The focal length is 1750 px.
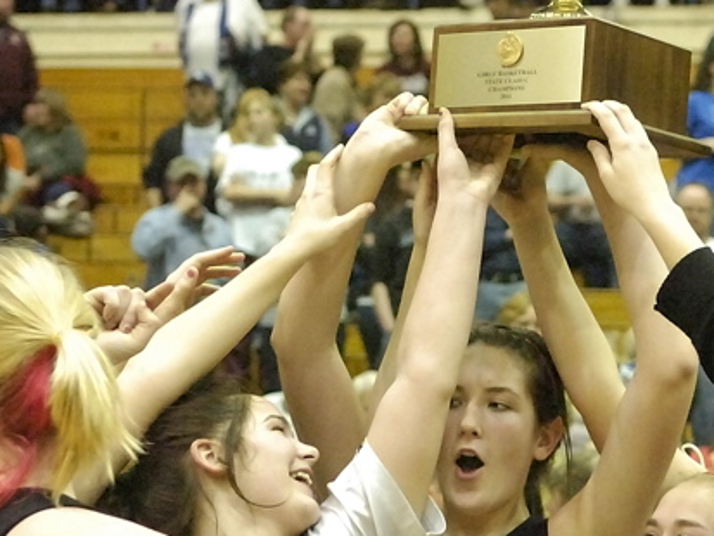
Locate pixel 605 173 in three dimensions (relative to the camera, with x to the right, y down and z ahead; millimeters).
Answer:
(368, -139, 2603)

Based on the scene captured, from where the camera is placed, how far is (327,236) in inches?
103

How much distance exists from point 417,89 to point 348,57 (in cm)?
52

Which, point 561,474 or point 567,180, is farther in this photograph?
point 567,180

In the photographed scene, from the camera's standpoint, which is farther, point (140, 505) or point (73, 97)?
point (73, 97)

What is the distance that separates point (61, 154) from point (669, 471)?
7974mm

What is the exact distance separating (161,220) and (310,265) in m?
5.77

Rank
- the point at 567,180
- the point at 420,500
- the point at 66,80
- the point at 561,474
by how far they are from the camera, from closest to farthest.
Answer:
the point at 420,500 < the point at 561,474 < the point at 567,180 < the point at 66,80

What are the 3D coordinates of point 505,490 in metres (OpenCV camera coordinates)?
(0.23, 0.34, 2.70)

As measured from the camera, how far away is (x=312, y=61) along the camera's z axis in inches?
395

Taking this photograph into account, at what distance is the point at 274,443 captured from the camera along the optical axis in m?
2.40

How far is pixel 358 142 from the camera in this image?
2761mm

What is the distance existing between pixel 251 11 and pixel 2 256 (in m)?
8.79

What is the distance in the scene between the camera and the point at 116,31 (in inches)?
526

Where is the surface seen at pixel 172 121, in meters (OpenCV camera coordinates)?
(-1.36, -1.07, 12.92)

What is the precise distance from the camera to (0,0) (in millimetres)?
10936

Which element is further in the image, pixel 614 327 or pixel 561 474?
pixel 614 327

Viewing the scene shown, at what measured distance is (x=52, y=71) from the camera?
44.1 ft

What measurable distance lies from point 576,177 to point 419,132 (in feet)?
19.0

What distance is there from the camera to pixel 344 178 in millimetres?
2745

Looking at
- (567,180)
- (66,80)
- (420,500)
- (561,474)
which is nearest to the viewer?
(420,500)

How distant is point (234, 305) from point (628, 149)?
24.3 inches

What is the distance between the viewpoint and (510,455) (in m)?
2.71
